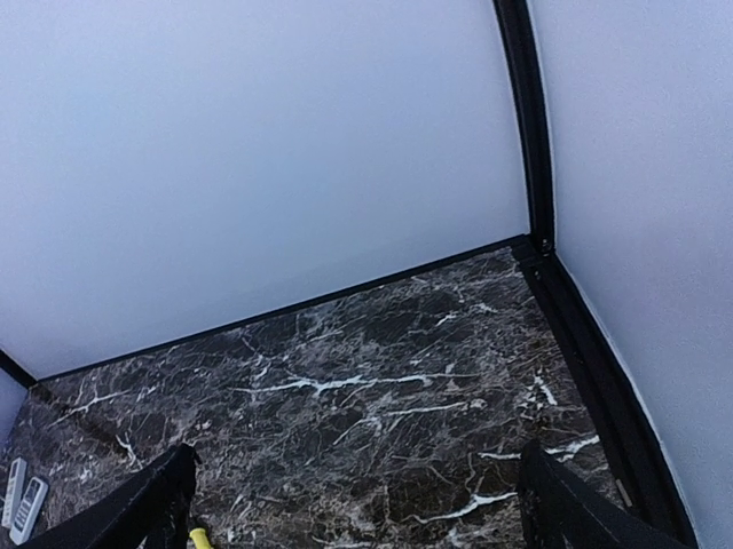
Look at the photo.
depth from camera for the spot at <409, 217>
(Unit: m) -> Approximately 0.527 m
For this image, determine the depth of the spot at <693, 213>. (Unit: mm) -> Approximately 198 mm
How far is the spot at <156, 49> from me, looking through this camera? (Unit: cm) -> Approximately 36.0 cm
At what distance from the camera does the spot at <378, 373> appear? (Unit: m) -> Approximately 0.447 m
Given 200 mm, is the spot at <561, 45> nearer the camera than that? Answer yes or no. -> No
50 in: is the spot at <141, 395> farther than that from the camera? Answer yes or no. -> No
